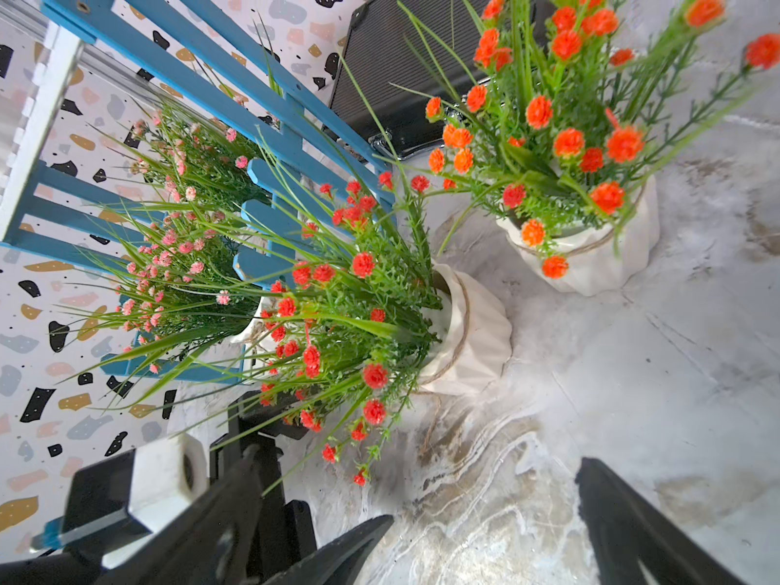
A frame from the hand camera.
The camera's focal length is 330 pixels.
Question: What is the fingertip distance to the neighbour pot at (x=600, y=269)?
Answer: ~165 millimetres

